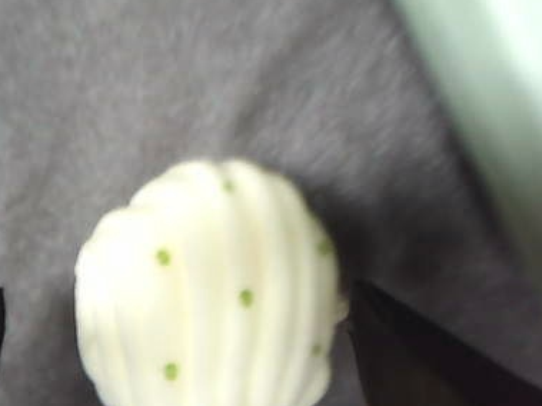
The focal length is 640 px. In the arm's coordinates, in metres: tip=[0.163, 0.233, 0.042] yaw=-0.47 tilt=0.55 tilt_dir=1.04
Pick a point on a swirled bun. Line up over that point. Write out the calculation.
Swirled bun: pixel (206, 302)
Spot straight below the gripper: (182, 304)
Offset right in the picture ≈ 0.004 m
Offset up in the picture ≈ 0.001 m
Picture right, in the arm's axes = (cos(yaw), sin(yaw)) = (cos(-0.47), sin(-0.47)) = (0.892, -0.453)
Picture up, in the arm's axes = (-sin(yaw), cos(yaw)) = (0.453, 0.892)
Move = offset right × picture right + offset up × picture up = 0.004 × (0.892, -0.453) + 0.001 × (0.453, 0.892) = (0.004, -0.001) m
Target = tip + move = (0.163, 0.233) + (0.004, -0.001) = (0.167, 0.232) m
Distance to move = √(0.004² + (-0.001)²) = 0.004 m
Lined up to begin with (within 0.02 m)? 0.004 < 0.02, so yes
